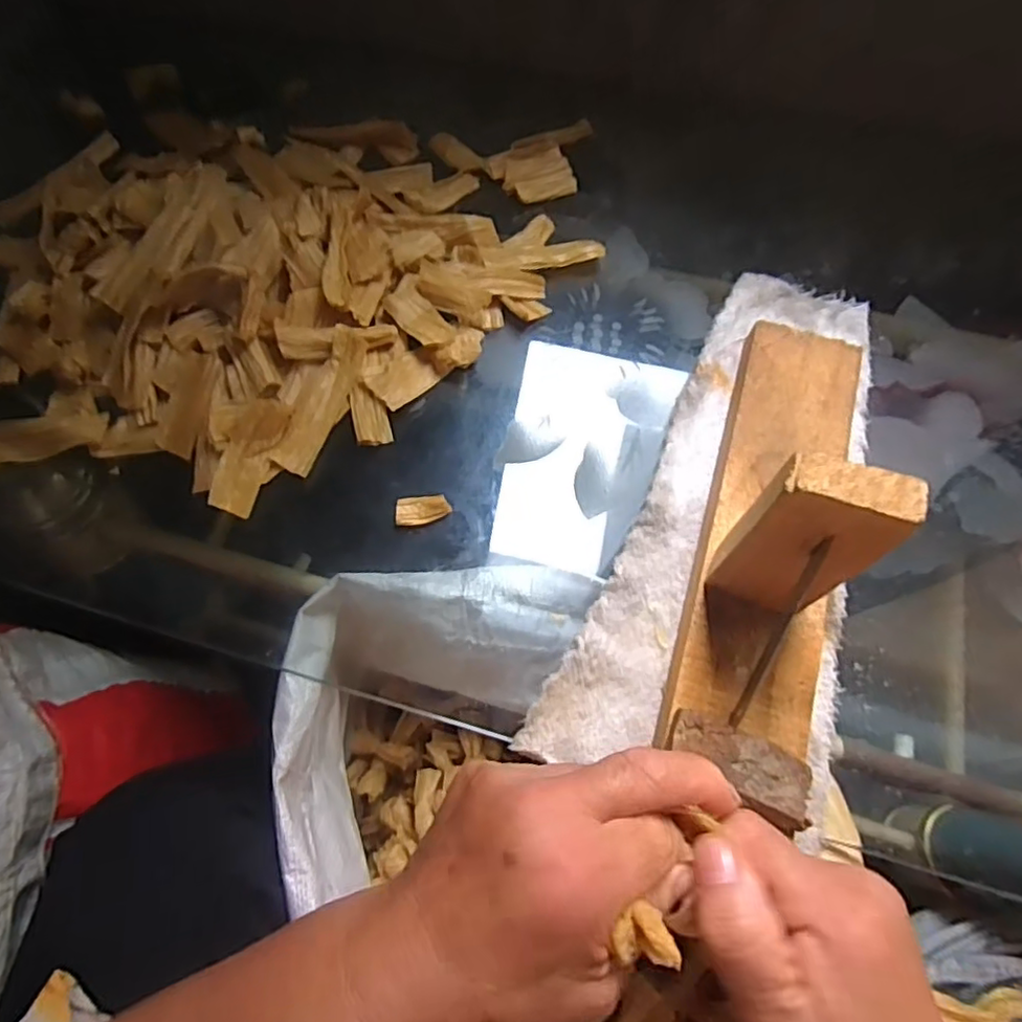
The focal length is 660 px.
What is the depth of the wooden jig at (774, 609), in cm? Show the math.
Edges: (858, 348), (749, 807)
Real span: about 21.0 cm
Span in pixels = sqrt((858 - 749)^2 + (807 - 348)^2) = 472 px
Distance = focal length * real span / span in pixels = 660 * 21.0 / 472 = 29.4 cm
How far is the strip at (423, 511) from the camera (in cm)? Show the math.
Edges: (394, 514), (452, 508)
Real span: about 3.2 cm
Span in pixels = sqrt((452 - 394)^2 + (514 - 508)^2) = 58 px
Distance = focal length * real span / span in pixels = 660 * 3.2 / 58 = 36.4 cm
